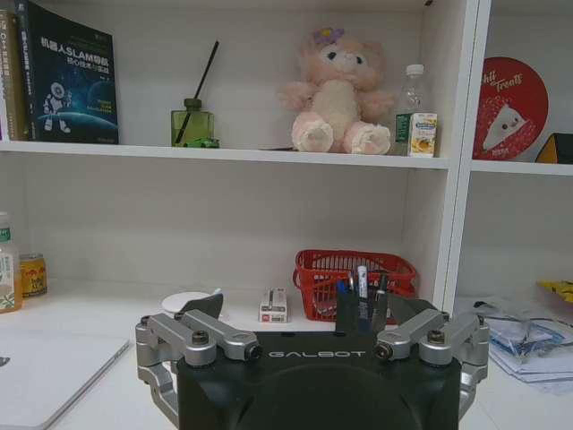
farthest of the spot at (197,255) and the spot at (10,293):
The spot at (197,255)
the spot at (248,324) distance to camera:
28.0 in
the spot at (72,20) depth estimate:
31.7 in
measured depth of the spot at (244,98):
32.6 in
